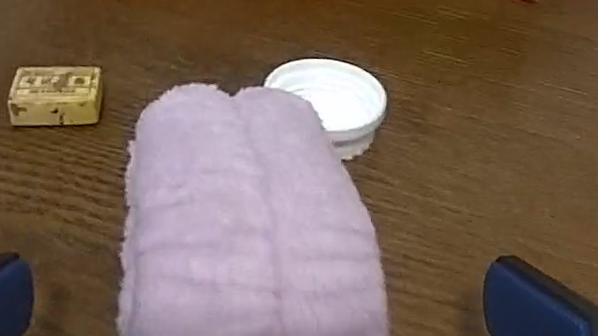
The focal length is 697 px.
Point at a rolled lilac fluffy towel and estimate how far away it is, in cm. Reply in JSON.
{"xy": [250, 218], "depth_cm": 13.6}
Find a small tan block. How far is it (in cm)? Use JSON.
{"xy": [56, 95], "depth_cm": 22.9}
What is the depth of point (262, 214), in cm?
13.7
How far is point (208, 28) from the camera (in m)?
0.294
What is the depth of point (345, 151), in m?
0.225
